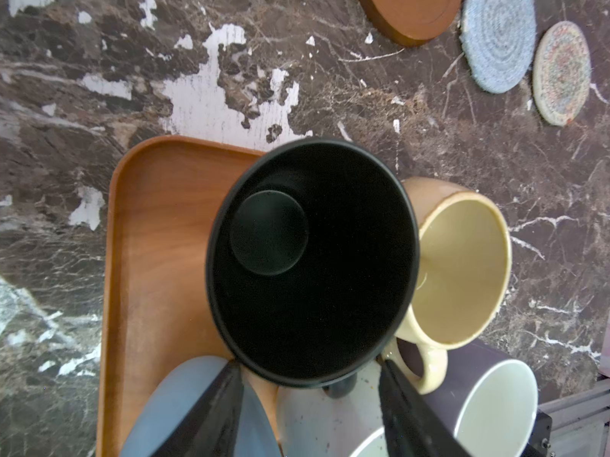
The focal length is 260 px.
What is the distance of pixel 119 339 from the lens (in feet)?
0.535

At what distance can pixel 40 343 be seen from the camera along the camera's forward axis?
0.153 m

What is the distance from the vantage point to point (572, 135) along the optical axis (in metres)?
0.323

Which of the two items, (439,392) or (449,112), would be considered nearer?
(439,392)

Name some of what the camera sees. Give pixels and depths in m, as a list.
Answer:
- tray [150, 237]: 0.164 m
- cream-yellow mug [463, 269]: 0.175 m
- black mug [309, 257]: 0.182 m

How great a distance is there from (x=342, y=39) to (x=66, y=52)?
178 mm

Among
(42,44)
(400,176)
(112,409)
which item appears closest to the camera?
(42,44)

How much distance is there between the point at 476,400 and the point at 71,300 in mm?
301

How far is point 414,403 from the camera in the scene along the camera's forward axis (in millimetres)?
71

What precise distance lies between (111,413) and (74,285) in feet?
0.259

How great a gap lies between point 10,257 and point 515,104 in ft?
1.447

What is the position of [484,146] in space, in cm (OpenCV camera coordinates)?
(19.0, -8.2, 26.7)

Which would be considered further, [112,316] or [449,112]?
[449,112]

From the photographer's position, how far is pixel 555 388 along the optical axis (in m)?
0.373

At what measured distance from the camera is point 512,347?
325mm

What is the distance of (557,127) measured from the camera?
1.016 feet

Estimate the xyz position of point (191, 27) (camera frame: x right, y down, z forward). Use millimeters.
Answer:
(-72, -119, 163)

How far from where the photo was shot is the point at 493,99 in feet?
0.872
